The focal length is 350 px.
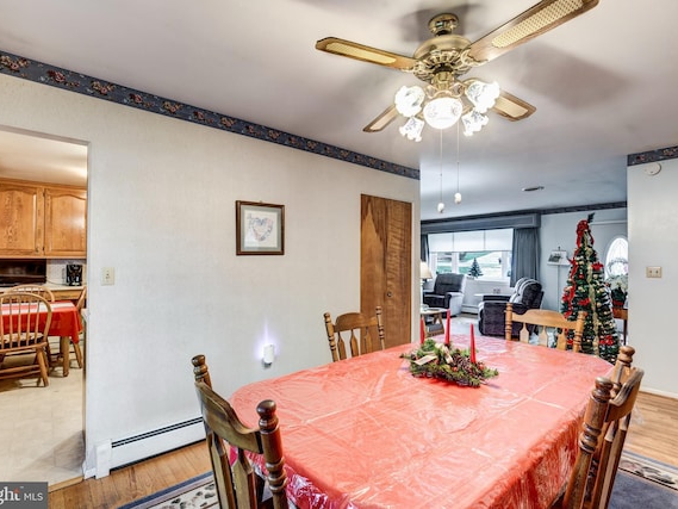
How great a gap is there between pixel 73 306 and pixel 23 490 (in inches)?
89.8

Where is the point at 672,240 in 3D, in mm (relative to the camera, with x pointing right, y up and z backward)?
(3147, 135, -3204)

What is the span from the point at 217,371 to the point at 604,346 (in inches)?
156

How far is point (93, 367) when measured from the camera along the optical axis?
2110 mm

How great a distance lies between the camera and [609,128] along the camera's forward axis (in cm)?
274

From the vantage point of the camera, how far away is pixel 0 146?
3325 millimetres

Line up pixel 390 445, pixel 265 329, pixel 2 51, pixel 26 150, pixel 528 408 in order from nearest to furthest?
pixel 390 445 < pixel 528 408 < pixel 2 51 < pixel 265 329 < pixel 26 150

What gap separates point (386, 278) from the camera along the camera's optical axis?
3.80m

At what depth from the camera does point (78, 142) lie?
2092mm

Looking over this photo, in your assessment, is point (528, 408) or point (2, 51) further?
point (2, 51)

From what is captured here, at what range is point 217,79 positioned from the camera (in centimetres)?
209

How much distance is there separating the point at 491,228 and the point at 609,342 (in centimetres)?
433

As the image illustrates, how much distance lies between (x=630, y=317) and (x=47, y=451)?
16.5 ft

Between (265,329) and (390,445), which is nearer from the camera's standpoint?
(390,445)

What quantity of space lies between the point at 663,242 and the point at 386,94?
3115 mm

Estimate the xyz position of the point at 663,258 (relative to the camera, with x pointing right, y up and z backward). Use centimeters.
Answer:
(310, -3, -325)

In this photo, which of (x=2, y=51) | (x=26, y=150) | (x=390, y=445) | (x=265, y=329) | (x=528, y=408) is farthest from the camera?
(x=26, y=150)

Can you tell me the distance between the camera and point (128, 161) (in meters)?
2.21

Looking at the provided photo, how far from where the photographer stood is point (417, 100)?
1517mm

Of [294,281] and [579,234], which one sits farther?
[579,234]

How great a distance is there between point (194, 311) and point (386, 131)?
6.79 feet

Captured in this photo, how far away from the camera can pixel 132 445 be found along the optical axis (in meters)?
2.22

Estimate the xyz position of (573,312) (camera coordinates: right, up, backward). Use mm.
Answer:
(2662, -661, -3878)
